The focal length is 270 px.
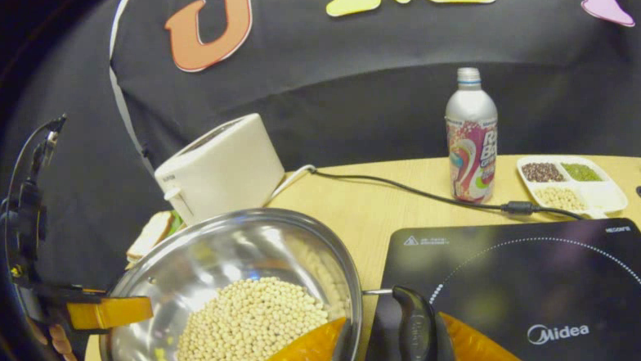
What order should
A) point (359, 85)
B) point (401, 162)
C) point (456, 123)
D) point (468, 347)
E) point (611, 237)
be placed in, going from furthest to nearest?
point (359, 85) > point (401, 162) > point (456, 123) > point (611, 237) > point (468, 347)

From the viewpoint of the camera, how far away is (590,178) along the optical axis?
0.784ft

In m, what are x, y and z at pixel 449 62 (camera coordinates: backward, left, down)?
(-0.451, -0.243, -0.293)

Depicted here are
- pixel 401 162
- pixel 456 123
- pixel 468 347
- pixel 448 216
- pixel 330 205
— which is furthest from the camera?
pixel 401 162

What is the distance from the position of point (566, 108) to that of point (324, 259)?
615 millimetres

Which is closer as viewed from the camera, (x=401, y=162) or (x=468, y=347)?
(x=468, y=347)

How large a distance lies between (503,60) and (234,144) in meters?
0.552

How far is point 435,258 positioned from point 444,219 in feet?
0.397

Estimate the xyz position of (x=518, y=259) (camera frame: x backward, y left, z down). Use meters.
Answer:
(-0.159, -0.159, 0.070)

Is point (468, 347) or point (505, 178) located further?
point (505, 178)

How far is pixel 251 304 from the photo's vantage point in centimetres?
21.9

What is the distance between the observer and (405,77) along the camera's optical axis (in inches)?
19.72

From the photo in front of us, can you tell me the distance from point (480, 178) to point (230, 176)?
0.367 m

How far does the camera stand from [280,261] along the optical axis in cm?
24.2

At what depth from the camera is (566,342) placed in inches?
3.00

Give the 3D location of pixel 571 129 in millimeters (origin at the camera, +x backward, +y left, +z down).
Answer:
(-385, -552, -170)

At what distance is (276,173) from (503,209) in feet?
1.373

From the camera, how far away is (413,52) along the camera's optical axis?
0.471 meters

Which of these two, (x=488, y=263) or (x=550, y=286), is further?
(x=488, y=263)

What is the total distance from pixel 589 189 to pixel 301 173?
0.542m

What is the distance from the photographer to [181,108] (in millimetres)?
677

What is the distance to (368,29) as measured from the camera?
0.479 metres

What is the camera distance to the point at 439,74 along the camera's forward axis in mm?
470
